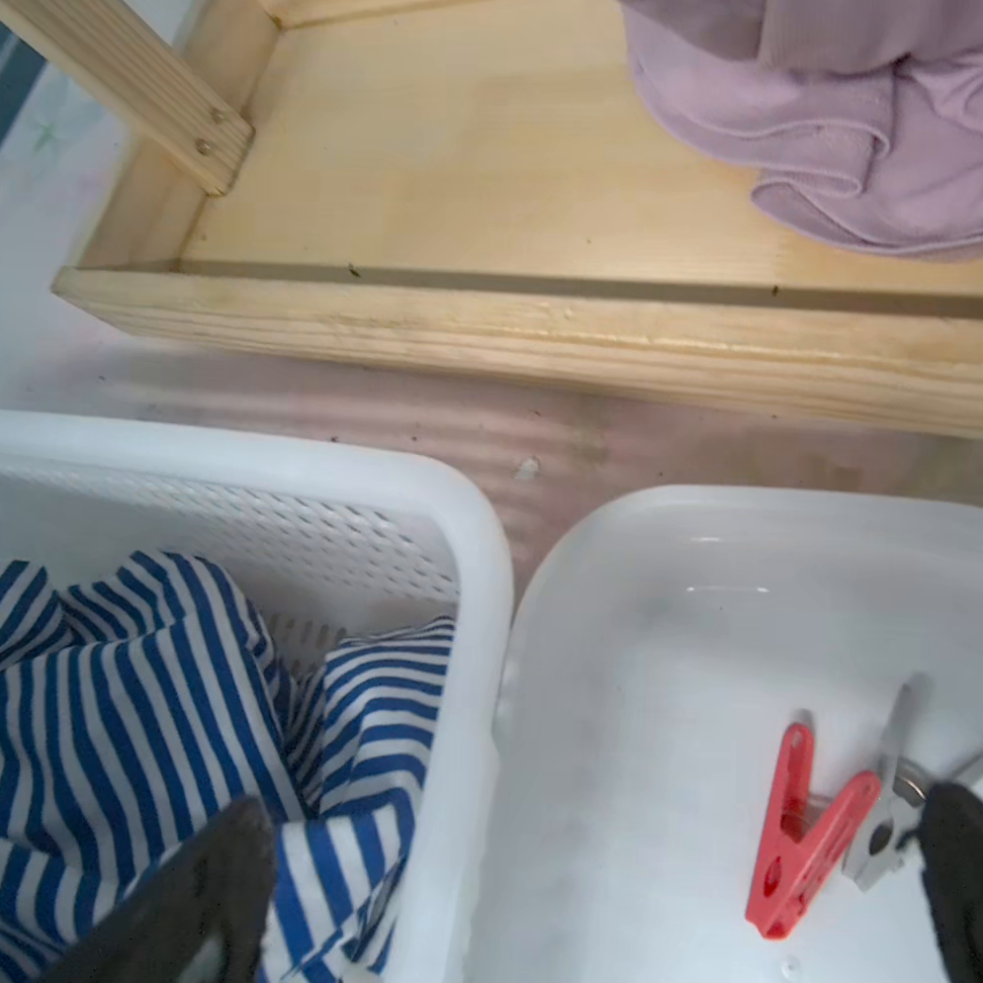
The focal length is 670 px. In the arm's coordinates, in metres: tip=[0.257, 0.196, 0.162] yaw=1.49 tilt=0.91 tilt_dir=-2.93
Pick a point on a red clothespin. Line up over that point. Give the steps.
Red clothespin: pixel (800, 849)
Going straight down, the gripper lands at: (739, 775)
Gap right in the image: about 0.018 m
Gap up in the image: about -0.018 m
Image right, in the arm's axes = (cos(yaw), sin(yaw)) = (cos(1.49), sin(1.49)) = (0.081, 0.997)
Image up, in the arm's axes = (-sin(yaw), cos(yaw)) = (-0.997, 0.081)
Move = gap right * image right + gap up * image up = 0.018 * (0.081, 0.997) + (-0.018) * (-0.997, 0.081) = (0.019, 0.016) m
Goal = tip + move = (0.257, 0.196) + (0.019, 0.016) = (0.276, 0.212) m
Length of the move = sqrt(0.019^2 + 0.016^2) = 0.025 m
Lined up before the move (within 0.02 m)? 0.025 >= 0.02, so no
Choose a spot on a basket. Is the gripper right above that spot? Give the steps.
Basket: pixel (358, 541)
Going straight down, the gripper lands at: (739, 775)
Gap right in the image: about -0.111 m
Gap up in the image: about 0.065 m
Image right, in the arm's axes = (cos(yaw), sin(yaw)) = (cos(1.49), sin(1.49)) = (0.081, 0.997)
Image up, in the arm's axes = (-sin(yaw), cos(yaw)) = (-0.997, 0.081)
Move = gap right * image right + gap up * image up = -0.111 * (0.081, 0.997) + 0.065 * (-0.997, 0.081) = (-0.074, -0.105) m
Goal = tip + move = (0.257, 0.196) + (-0.074, -0.105) = (0.183, 0.091) m
Length of the move = sqrt((-0.074)^2 + (-0.105)^2) = 0.128 m
Lined up (within 0.02 m)? 0.128 >= 0.02, so no
